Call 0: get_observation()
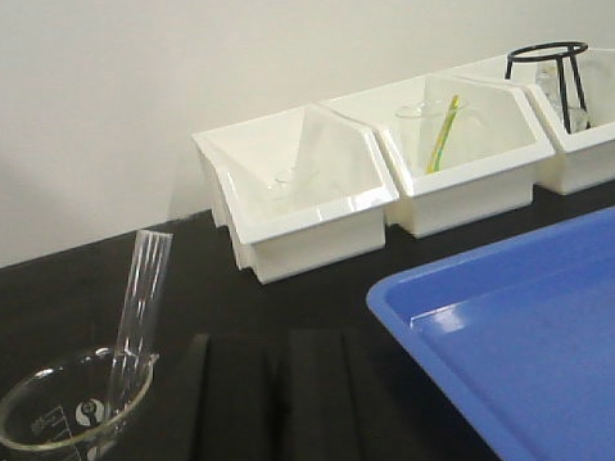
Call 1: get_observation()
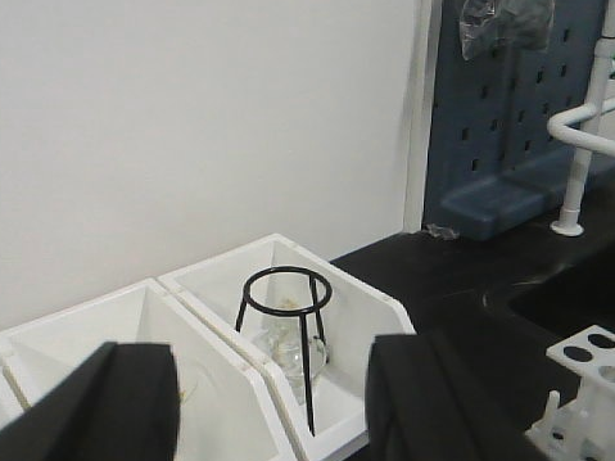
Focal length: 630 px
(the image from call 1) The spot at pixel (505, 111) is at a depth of 38.6 in.
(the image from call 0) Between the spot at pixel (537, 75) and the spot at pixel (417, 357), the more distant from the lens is the spot at pixel (537, 75).
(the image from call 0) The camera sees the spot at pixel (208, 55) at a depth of 30.1 in.
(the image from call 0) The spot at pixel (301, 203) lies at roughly 28.0 in from the camera.
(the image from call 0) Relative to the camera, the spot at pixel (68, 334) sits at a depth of 22.6 in.
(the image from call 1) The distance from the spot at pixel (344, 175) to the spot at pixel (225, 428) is 16.4 in.
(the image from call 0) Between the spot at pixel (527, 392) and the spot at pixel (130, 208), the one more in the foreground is the spot at pixel (527, 392).
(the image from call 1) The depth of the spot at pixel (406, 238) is 37.2 in.
